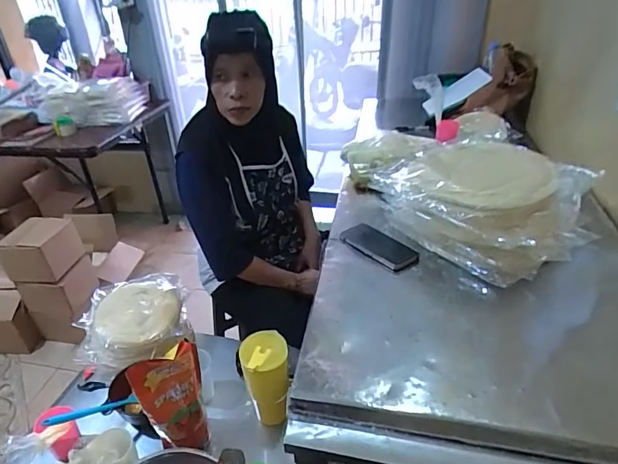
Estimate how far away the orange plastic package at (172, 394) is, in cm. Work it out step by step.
Opposite edges: (183, 340), (199, 449)
Physical size ≈ 20.6 cm
Apparent size = √((199 - 183)² + (449 - 340)²) = 110 px
Focal length ≈ 440 px
Distance = focal length × physical size / apparent size = 440 × 20.6 / 110 = 82.4 cm
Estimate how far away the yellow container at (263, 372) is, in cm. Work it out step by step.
Opposite edges: (262, 330), (265, 425)
Physical size ≈ 18.9 cm
Apparent size = √((265 - 262)² + (425 - 330)²) = 95 px
Distance = focal length × physical size / apparent size = 440 × 18.9 / 95 = 87.5 cm
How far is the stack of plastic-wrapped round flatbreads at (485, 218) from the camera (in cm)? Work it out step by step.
Opposite edges: (342, 151), (592, 239)
Physical size ≈ 57.9 cm
Apparent size = √((592 - 342)² + (239 - 151)²) = 265 px
Distance = focal length × physical size / apparent size = 440 × 57.9 / 265 = 96.1 cm
